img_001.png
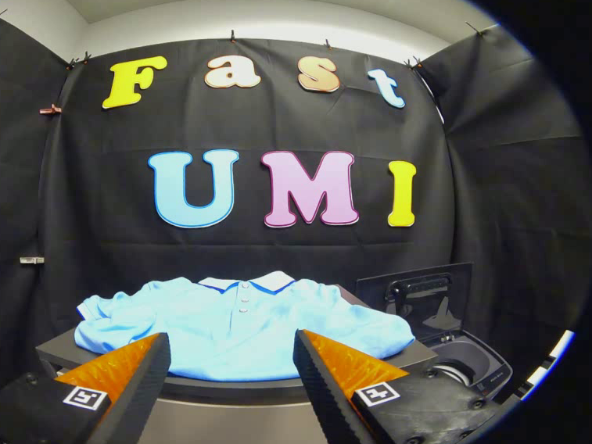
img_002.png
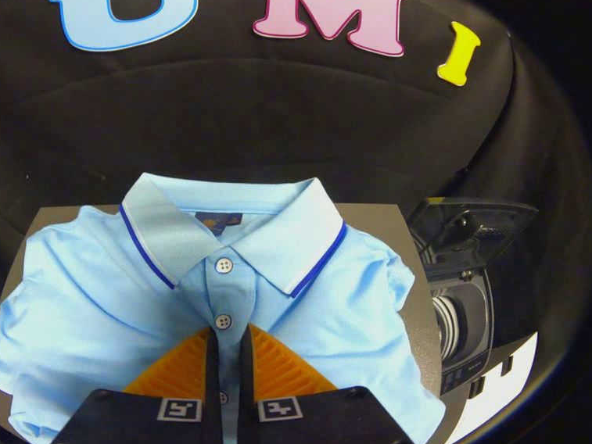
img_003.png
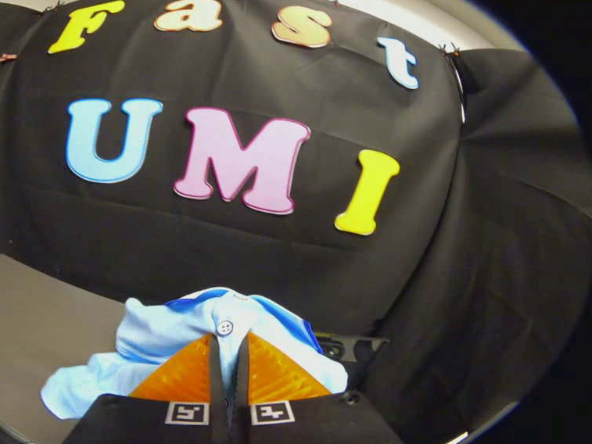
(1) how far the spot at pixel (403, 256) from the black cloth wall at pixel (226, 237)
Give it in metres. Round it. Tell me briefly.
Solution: approx 0.65 m
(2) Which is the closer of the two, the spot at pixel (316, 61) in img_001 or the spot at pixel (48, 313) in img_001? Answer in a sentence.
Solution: The spot at pixel (48, 313) in img_001 is closer.
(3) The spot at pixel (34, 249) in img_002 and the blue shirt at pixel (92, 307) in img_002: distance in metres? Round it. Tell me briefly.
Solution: Close to 0.09 m.
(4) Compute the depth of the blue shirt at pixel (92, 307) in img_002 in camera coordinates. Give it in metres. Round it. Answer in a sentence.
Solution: That's 0.12 m.
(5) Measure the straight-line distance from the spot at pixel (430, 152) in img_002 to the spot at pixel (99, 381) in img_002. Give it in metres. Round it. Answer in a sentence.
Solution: They're about 1.02 m apart.
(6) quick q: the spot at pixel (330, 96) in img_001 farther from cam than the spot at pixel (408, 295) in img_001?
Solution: Yes
